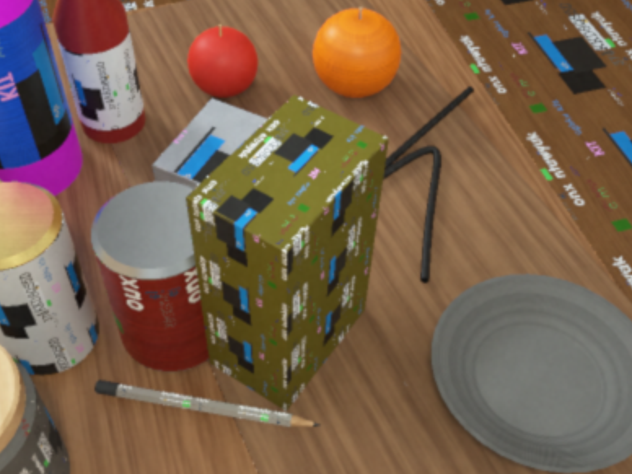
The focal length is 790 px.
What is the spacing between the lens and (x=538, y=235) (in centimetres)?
59.8

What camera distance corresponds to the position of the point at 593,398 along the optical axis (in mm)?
507

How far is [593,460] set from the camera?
0.46 meters

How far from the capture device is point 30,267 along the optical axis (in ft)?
1.41

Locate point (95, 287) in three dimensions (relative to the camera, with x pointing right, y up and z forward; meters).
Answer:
(-0.158, -0.036, 0.559)

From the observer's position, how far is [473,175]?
2.090 feet

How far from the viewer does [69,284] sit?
465 millimetres

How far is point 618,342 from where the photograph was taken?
0.52 m

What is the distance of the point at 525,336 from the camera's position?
1.756ft

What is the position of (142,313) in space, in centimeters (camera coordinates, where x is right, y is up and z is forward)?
(-10.2, -4.5, 45.8)
